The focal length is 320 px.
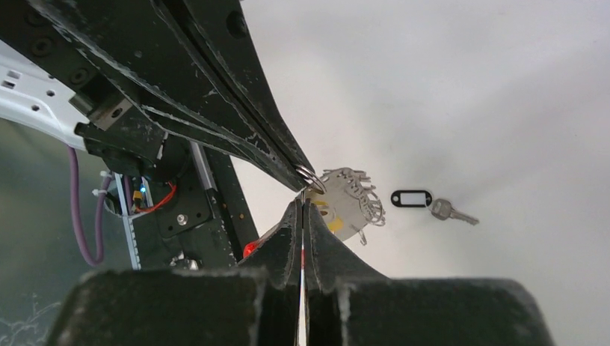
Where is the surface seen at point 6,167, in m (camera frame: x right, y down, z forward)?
(-0.461, -0.009, 0.494)

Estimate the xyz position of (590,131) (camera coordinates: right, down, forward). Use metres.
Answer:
(0.353, -0.051, 0.393)

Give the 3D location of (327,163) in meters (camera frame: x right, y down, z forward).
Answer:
(0.029, -0.012, 0.427)

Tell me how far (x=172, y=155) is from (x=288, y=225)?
1.124 feet

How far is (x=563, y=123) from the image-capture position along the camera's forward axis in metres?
0.401

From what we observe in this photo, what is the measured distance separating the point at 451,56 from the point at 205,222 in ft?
1.352

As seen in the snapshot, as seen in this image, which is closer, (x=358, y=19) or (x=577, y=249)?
(x=577, y=249)

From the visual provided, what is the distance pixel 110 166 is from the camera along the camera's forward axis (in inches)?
13.68

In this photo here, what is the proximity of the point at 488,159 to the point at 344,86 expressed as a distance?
0.213 m

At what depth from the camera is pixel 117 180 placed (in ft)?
1.504

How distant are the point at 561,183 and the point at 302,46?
0.393 meters

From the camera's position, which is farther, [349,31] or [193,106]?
[349,31]

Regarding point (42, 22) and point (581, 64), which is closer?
point (42, 22)

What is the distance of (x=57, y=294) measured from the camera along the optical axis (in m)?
0.410

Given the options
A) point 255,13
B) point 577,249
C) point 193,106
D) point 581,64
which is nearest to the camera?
point 193,106

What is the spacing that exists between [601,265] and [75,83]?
1.565ft

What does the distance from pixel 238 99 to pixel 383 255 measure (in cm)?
30.9

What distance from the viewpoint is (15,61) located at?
29.3 centimetres

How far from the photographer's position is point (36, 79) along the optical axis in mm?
297

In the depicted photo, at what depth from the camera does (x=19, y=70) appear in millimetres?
293

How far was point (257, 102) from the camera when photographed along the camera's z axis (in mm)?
123

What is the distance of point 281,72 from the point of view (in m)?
0.490

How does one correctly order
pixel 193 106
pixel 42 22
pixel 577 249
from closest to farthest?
pixel 42 22 → pixel 193 106 → pixel 577 249
